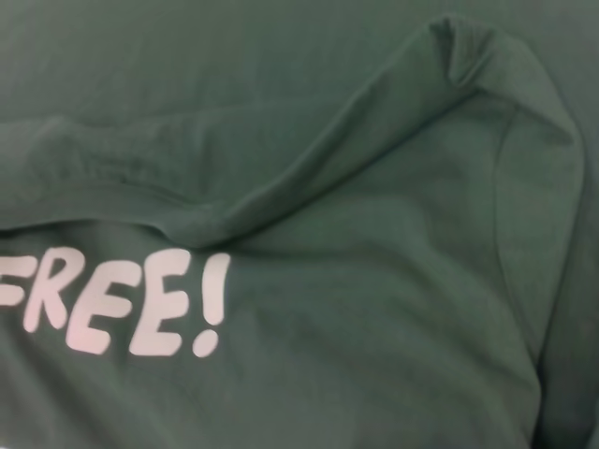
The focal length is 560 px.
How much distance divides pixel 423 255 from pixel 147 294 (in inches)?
5.52

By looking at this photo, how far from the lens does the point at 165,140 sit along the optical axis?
31.4cm

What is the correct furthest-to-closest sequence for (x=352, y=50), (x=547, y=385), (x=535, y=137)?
(x=352, y=50), (x=535, y=137), (x=547, y=385)

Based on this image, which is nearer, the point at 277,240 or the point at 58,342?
the point at 277,240

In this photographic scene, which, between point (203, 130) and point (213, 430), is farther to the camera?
point (203, 130)

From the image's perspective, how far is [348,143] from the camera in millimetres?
252

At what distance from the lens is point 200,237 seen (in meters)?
0.267

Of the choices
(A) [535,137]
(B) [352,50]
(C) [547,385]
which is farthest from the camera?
(B) [352,50]

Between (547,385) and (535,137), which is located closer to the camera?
(547,385)

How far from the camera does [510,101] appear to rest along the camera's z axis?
9.78 inches

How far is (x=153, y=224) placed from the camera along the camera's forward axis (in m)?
0.278

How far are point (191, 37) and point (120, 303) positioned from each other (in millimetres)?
174

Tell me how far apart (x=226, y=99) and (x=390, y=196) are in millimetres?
126

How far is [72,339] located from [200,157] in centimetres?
11.7

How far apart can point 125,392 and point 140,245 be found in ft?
0.240

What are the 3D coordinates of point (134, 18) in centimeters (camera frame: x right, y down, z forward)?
(-11.7, -14.3, 39.4)

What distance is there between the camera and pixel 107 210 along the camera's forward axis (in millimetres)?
308

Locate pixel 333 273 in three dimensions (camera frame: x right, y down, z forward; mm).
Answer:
(13, 21, 248)

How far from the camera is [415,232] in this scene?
241mm

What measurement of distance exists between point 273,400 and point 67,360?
0.125 meters

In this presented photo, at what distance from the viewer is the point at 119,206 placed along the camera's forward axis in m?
0.306

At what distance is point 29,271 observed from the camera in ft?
1.068

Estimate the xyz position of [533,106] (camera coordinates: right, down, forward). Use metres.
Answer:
(0.096, -0.050, 0.240)
